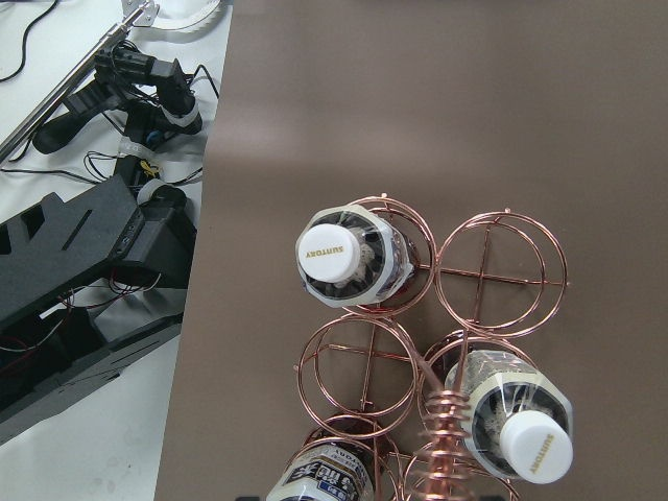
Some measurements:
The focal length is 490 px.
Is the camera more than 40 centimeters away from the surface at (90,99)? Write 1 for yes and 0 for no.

1

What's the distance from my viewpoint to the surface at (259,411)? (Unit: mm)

roughly 470 millimeters

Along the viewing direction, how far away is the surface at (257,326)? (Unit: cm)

roughly 47.5 centimeters

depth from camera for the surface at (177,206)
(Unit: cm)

roughly 57.2 centimeters

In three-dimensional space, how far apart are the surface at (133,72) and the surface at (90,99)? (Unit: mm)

roughly 76 millimeters

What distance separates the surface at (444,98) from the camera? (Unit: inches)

roughly 18.0 inches

